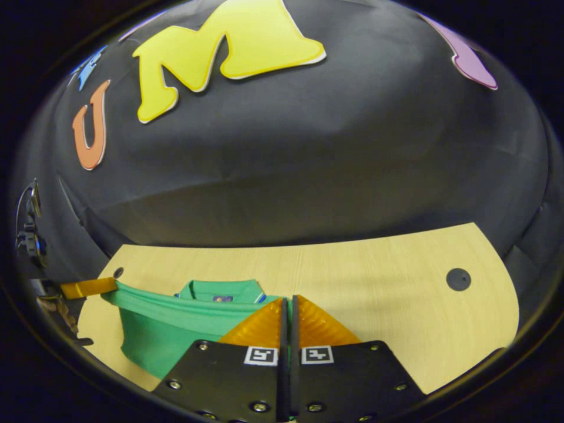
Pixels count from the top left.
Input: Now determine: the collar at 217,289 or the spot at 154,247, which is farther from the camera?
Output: the spot at 154,247
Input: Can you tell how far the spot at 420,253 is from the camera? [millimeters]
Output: Roughly 261 mm.
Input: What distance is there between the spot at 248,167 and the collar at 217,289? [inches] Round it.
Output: They're about 10 in apart.
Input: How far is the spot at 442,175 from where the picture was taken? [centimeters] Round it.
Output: It's roughly 23 cm from the lens.
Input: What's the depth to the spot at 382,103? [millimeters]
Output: Depth: 182 mm.
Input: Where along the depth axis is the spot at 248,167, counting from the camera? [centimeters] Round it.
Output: I'd say 27 cm.
